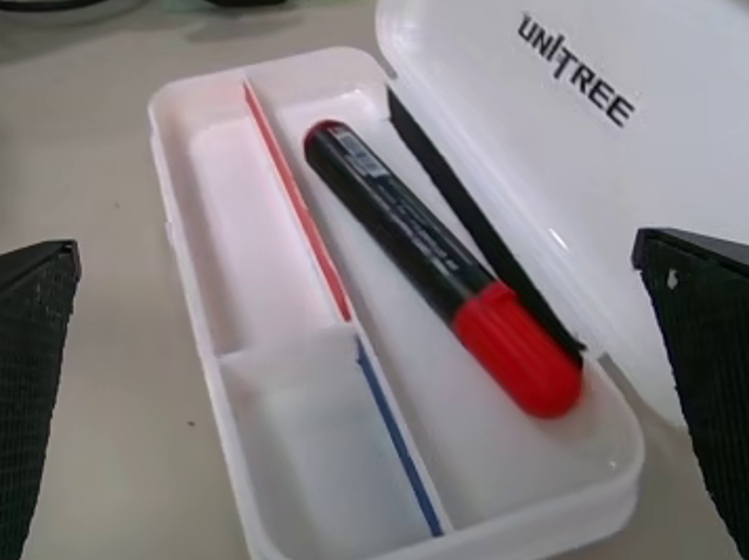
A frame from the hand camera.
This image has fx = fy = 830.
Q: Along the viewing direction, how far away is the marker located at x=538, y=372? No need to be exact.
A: 7 in
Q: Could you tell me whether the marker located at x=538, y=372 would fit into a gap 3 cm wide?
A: yes
